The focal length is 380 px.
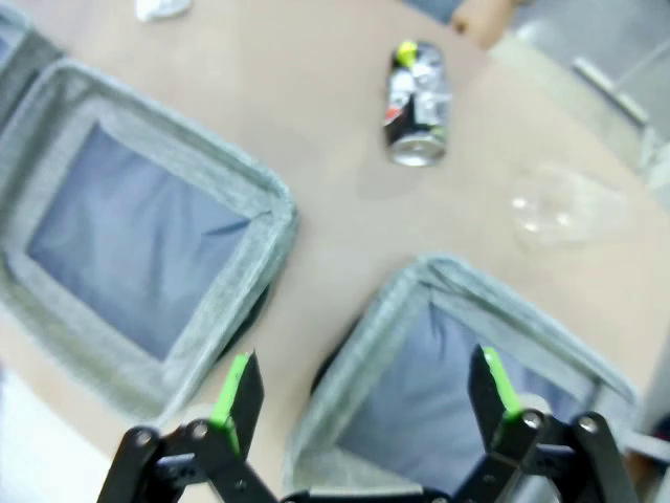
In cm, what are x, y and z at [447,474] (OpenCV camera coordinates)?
(10.5, 20.6, 31.5)

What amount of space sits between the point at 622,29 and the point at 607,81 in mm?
323

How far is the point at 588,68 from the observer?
141.2 cm

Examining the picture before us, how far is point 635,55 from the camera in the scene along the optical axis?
45.66 inches

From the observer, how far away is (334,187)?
33.9 centimetres

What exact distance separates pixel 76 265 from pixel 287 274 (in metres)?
0.212

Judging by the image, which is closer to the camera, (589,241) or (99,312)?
(99,312)

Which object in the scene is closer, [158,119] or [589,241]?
[158,119]

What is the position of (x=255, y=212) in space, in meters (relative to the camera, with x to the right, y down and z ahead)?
(-0.070, -0.040, 0.323)

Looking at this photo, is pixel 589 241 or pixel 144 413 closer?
pixel 144 413

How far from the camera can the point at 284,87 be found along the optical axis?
34.4 centimetres

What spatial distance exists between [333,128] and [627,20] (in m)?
1.726

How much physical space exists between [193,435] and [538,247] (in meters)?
0.358

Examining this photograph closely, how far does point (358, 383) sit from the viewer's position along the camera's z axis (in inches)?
12.51

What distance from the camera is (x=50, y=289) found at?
309mm

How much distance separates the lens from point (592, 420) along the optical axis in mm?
78

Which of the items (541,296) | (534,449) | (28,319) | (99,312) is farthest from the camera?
(541,296)

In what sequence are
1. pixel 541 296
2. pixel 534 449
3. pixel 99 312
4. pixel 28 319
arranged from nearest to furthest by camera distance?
pixel 534 449
pixel 28 319
pixel 99 312
pixel 541 296

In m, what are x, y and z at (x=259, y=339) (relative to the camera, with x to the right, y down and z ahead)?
(-0.068, 0.070, 0.322)

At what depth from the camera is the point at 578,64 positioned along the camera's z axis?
1422 millimetres

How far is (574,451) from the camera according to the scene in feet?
0.248

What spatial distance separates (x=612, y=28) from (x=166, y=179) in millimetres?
1887

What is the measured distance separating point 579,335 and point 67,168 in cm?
56.4
